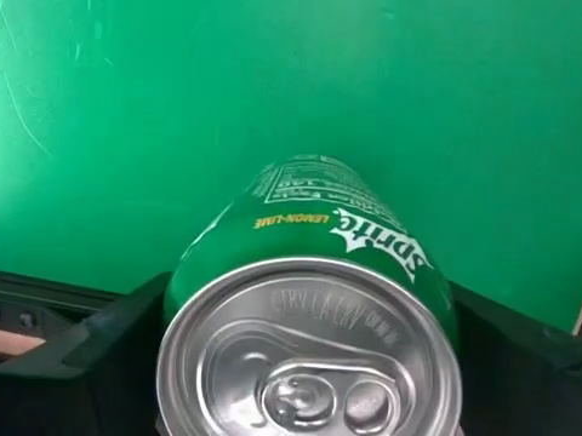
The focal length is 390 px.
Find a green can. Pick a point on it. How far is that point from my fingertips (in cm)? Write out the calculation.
Where the fingertips would meet: at (299, 290), depth ~ 11.0 cm
Green can: at (311, 327), depth ~ 6.9 cm
Forward = object depth - fingertip depth = 6.9 - 11.0 = -4.1 cm
Right of the fingertips ~ -0.2 cm
Down from the fingertips ~ 0.0 cm
Straight-line distance = sqrt(forward**2 + right**2 + down**2) = sqrt((-4.1)**2 + (-0.2)**2 + 0.0**2) = 4.1 cm
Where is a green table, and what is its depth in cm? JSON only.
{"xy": [114, 144], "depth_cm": 18.6}
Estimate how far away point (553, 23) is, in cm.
15.7
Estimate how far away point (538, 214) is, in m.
0.177
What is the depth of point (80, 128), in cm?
18.5
